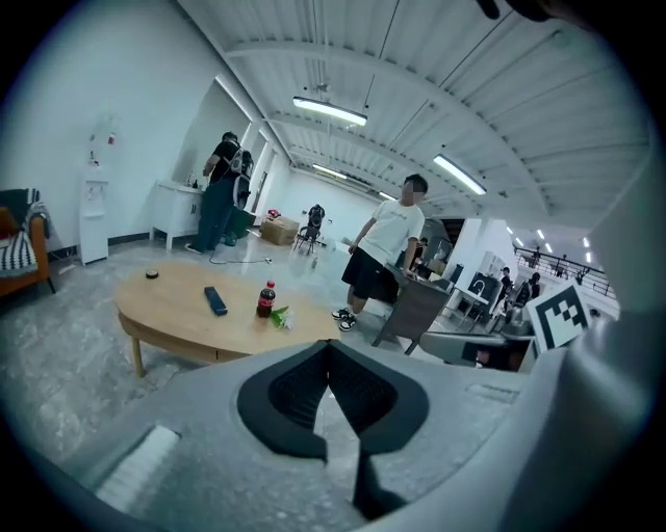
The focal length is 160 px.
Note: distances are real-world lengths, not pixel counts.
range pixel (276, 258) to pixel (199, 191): 1.68 m
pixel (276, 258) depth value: 2.86 m
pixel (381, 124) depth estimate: 2.17 m
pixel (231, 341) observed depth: 0.44 m
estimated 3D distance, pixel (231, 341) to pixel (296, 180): 5.62 m
